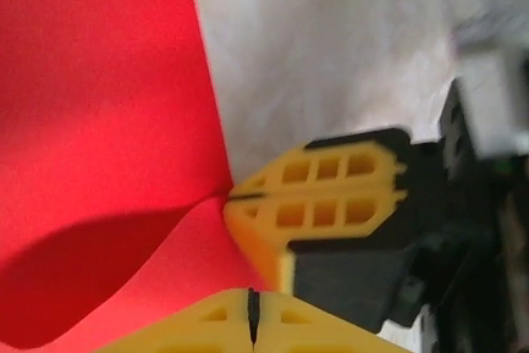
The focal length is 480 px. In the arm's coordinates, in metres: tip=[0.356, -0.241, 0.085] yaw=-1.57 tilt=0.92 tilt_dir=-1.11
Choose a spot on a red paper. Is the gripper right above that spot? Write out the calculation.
Red paper: pixel (48, 156)
Going straight down, the gripper lands at: (71, 244)
Offset right in the image ≈ -0.006 m
Offset up in the image ≈ 0.026 m
Image right, in the arm's axes = (cos(yaw), sin(yaw)) = (cos(-1.57), sin(-1.57)) = (0.001, -1.000)
Image up, in the arm's axes = (-sin(yaw), cos(yaw)) = (1.000, 0.001)
Move = offset right · image right + offset up · image up = -0.006 · (0.001, -1.000) + 0.026 · (1.000, 0.001) = (0.026, 0.006) m
New position = tip + move = (0.356, -0.241) + (0.026, 0.006) = (0.382, -0.235) m
Length of the move = √(0.026² + 0.006²) = 0.027 m
Lined up (within 0.02 m)? 0.027 ≥ 0.02, so no
